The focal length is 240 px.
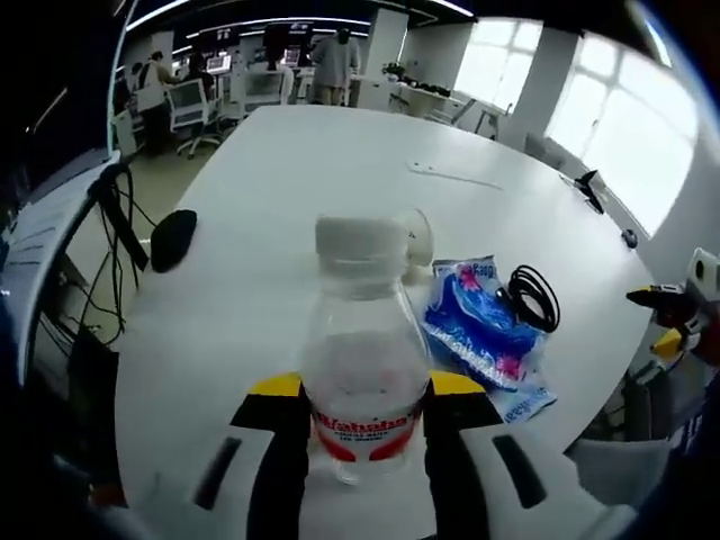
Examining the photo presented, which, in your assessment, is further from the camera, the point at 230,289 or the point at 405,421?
the point at 230,289

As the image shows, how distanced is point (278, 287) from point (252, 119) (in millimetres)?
687

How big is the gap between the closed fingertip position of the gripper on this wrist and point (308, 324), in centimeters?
11.1

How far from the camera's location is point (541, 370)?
0.211 metres

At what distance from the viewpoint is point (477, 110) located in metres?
2.904

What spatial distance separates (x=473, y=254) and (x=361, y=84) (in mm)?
3127

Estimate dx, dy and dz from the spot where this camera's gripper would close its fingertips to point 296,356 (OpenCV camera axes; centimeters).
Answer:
(-6.2, 2.9, 7.5)

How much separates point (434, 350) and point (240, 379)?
0.617ft

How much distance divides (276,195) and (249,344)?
24.2 centimetres

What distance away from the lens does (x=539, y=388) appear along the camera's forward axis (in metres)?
0.192

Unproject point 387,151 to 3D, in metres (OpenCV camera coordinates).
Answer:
(0.050, -0.290, 0.534)

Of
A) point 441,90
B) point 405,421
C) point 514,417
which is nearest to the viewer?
point 405,421

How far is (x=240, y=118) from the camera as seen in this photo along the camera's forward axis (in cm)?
185.3

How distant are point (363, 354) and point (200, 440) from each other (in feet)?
0.631

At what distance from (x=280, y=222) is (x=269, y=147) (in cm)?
28.2

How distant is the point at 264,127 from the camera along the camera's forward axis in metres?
0.551

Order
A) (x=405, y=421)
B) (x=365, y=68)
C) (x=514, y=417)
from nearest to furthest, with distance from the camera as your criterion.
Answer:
(x=405, y=421) < (x=514, y=417) < (x=365, y=68)

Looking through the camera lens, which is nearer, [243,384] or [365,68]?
[243,384]

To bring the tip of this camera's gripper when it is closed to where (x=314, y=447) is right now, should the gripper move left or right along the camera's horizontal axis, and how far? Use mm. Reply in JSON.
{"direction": "left", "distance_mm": 40}

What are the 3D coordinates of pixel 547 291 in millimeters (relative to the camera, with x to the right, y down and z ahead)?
(306, 39, 318)

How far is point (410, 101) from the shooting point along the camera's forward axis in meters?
3.224

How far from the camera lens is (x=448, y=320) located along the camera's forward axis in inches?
8.62

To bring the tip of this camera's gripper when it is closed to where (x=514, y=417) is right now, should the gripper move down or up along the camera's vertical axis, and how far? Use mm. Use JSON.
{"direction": "down", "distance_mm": 91}

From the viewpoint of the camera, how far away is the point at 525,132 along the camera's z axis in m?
1.313

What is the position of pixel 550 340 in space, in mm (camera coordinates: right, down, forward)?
(263, 102, 254)

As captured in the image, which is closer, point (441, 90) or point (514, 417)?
point (514, 417)

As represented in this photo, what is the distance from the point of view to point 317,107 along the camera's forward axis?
769mm
